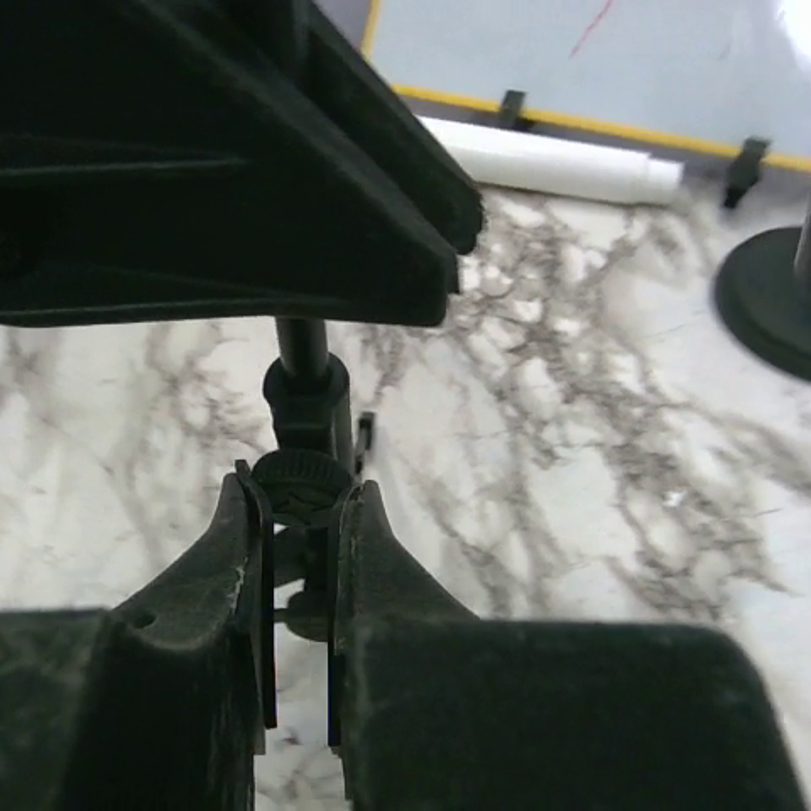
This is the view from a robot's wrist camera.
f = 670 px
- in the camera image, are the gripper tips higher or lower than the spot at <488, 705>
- higher
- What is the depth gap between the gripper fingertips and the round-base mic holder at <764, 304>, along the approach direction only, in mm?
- approx. 180 mm
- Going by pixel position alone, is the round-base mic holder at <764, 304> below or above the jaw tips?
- above
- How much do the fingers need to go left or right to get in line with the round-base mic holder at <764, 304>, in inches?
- right 8.9 in
